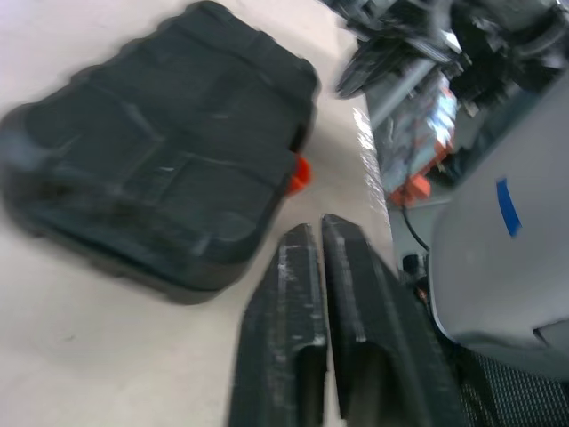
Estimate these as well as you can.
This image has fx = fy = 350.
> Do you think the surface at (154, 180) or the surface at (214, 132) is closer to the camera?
the surface at (154, 180)
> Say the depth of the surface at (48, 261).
approx. 165 mm
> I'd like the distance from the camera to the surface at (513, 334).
approx. 225 mm
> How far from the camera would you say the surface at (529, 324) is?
approx. 211 mm
